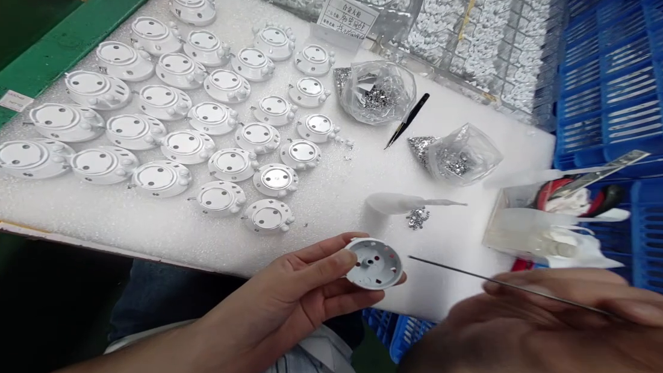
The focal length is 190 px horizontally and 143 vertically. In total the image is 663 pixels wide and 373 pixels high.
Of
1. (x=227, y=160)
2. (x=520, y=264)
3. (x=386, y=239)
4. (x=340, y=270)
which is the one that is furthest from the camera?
(x=520, y=264)

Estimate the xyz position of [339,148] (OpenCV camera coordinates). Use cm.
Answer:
(0.8, -5.7, 22.0)

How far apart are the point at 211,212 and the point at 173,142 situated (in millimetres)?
87

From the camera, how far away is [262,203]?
175 mm

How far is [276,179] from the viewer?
0.575 feet

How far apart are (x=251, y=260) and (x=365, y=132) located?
0.221 meters

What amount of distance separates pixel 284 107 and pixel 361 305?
0.760 ft

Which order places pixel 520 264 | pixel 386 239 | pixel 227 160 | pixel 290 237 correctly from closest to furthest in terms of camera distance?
pixel 227 160 < pixel 290 237 < pixel 386 239 < pixel 520 264

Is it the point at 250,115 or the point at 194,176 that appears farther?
the point at 250,115

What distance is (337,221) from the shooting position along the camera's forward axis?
0.672ft

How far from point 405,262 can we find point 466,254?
0.286ft

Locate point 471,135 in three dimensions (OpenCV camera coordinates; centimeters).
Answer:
(15.4, -7.5, 22.7)

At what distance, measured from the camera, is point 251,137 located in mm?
176

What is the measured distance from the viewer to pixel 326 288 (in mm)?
153

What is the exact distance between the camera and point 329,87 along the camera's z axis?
231 millimetres

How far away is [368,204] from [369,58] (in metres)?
0.255

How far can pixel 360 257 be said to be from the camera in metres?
0.152

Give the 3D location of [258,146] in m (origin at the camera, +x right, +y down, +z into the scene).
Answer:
(-0.070, -0.051, 0.176)

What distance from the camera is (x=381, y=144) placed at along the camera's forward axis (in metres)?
0.239

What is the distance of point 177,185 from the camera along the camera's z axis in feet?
0.499

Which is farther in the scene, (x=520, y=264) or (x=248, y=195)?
(x=520, y=264)

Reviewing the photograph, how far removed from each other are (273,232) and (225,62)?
0.783 ft
